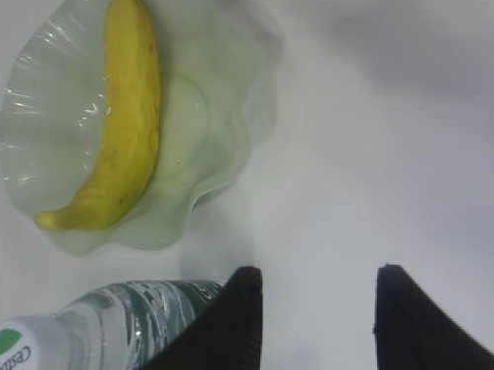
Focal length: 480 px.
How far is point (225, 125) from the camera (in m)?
0.382
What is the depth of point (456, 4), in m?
0.348
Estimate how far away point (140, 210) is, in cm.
36.7
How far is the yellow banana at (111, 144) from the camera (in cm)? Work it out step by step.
True size ≈ 16.5 cm
Edges: (82, 229), (153, 25)
Apparent size = sqrt((153 - 82)^2 + (229 - 25)^2) = 216 px
Distance = focal length * true size / apparent size = 480 * 16.5 / 216 = 36.7 cm
